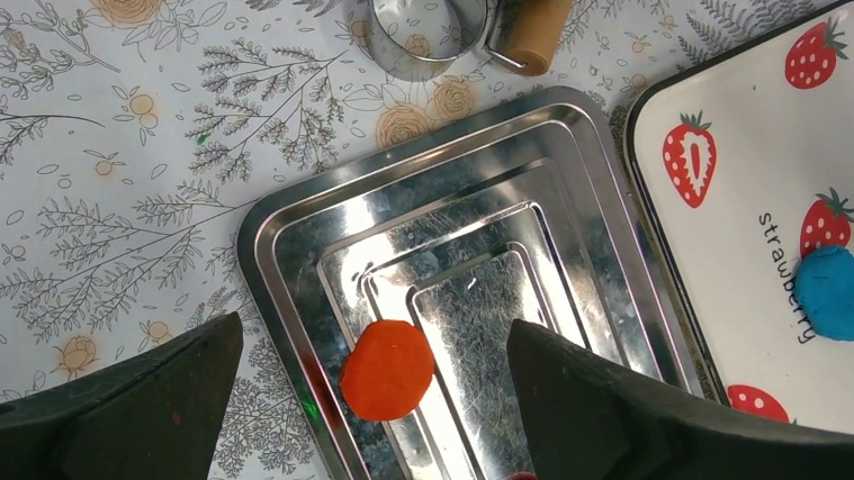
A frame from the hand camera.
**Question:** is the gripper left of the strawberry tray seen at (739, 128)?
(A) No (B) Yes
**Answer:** (B) Yes

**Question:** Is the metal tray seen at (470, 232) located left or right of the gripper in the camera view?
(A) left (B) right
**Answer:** (B) right

